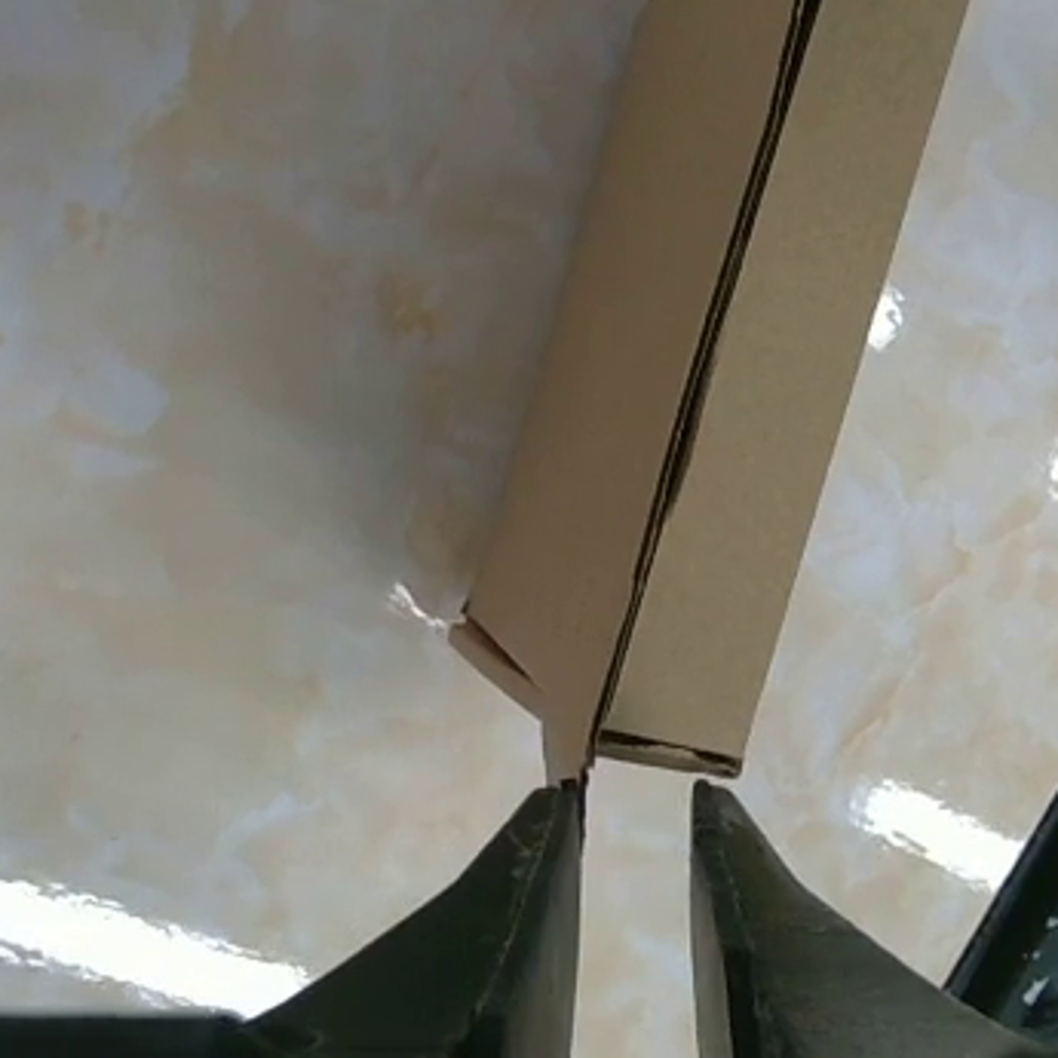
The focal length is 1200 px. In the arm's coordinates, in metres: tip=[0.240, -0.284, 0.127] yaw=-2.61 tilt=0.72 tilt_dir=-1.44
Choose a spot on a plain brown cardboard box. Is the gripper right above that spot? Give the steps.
Plain brown cardboard box: at (786, 65)
Where the gripper would land: (492, 676)
Gap right in the image ≈ 0.026 m
Gap up in the image ≈ 0.092 m
Image right, in the arm's axes = (cos(yaw), sin(yaw)) = (cos(-2.61), sin(-2.61)) = (-0.862, -0.507)
Image up, in the arm's axes = (-sin(yaw), cos(yaw)) = (0.507, -0.862)
Move = gap right · image right + gap up · image up = 0.026 · (-0.862, -0.507) + 0.092 · (0.507, -0.862) = (0.024, -0.092) m
New position = tip + move = (0.240, -0.284) + (0.024, -0.092) = (0.264, -0.376) m
Length of the move = √(0.024² + (-0.092)²) = 0.095 m
Lined up (within 0.02 m)? 0.095 ≥ 0.02, so no
